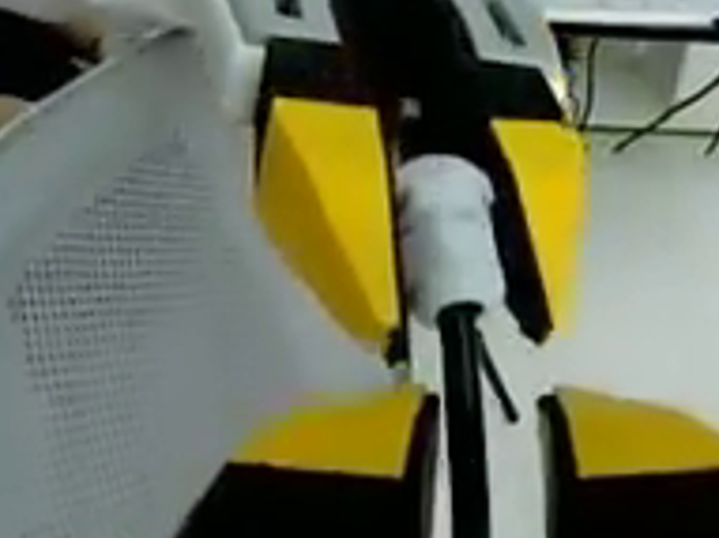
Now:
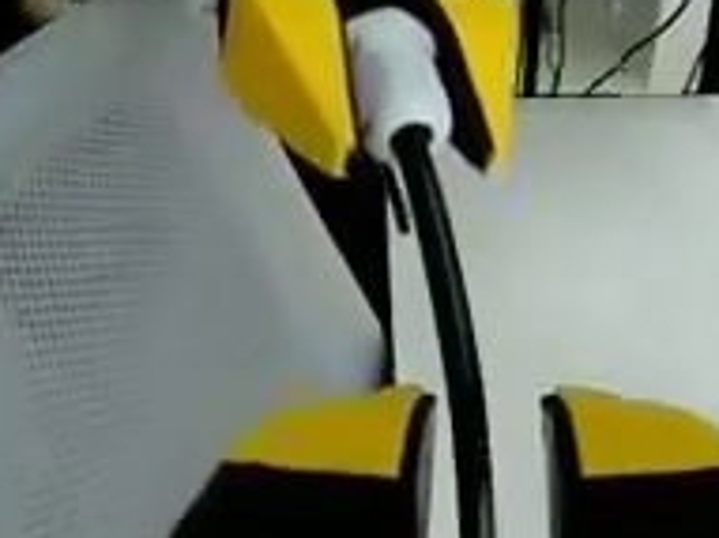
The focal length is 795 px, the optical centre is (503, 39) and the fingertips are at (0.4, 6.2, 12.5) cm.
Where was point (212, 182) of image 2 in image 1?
[240, 234]
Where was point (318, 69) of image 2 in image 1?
[360, 229]
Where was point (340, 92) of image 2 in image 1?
[384, 254]
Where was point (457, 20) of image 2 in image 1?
[518, 163]
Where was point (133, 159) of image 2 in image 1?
[158, 211]
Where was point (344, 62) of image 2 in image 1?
[391, 217]
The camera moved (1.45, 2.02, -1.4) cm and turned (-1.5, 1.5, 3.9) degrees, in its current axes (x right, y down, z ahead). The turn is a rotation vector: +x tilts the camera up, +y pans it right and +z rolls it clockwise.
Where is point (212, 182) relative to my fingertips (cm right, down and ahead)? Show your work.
In image 1: (240, 234)
Lens distortion: too large to triangulate
Depth by eye ≈ 31.8 cm
Right of the camera ≈ -12.3 cm
Down from the camera ≈ 6.1 cm
From the fingertips = (right, down, depth) - fingertips = (-12.3, 6.1, 31.8) - (0.4, 6.2, 12.5) = (-12.7, -0.1, 19.3) cm
Between the fingers? no
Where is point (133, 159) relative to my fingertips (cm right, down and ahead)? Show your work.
In image 1: (158, 211)
Lens distortion: too large to triangulate
Depth by eye ≈ 27.3 cm
Right of the camera ≈ -13.9 cm
Down from the camera ≈ 4.5 cm
From the fingertips = (right, down, depth) - fingertips = (-13.9, 4.5, 27.3) - (0.4, 6.2, 12.5) = (-14.3, -1.7, 14.8) cm
Between the fingers? no
